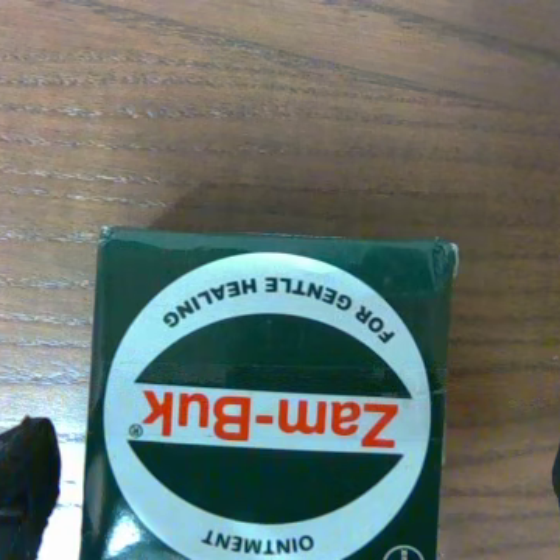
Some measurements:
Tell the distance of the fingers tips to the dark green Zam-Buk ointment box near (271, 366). 23 millimetres.
